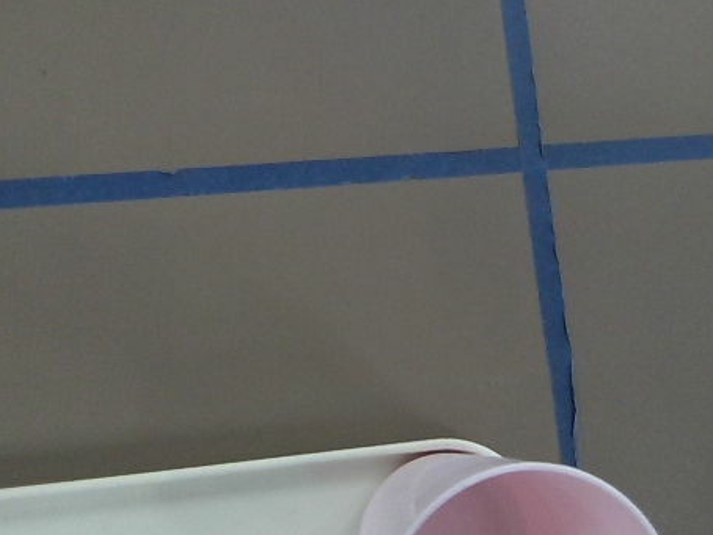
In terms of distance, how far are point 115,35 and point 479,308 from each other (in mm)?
161

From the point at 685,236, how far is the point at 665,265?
1.5cm

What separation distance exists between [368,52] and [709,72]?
0.455 ft

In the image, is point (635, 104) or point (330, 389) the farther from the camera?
point (635, 104)

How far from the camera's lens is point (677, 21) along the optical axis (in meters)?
0.288

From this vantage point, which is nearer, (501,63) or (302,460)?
(302,460)

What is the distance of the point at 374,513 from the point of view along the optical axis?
0.236 m

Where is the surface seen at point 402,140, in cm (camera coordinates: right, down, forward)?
(1.7, -4.7, 26.7)

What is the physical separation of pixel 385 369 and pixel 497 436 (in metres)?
0.047

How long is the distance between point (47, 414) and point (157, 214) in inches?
2.94

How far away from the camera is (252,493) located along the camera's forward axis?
0.245m

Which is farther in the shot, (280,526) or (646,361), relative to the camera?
(646,361)

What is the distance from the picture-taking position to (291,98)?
263 mm

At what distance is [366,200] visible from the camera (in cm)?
26.3

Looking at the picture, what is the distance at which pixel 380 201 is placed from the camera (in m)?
0.264

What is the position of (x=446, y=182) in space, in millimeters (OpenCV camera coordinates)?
(33, -31, 268)

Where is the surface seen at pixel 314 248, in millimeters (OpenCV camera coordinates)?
(-15, -7, 259)

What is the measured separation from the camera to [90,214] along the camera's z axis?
0.249 metres

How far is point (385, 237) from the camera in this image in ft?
0.862

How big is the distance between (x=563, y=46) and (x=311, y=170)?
4.35 inches

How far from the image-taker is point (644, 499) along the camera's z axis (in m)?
0.267
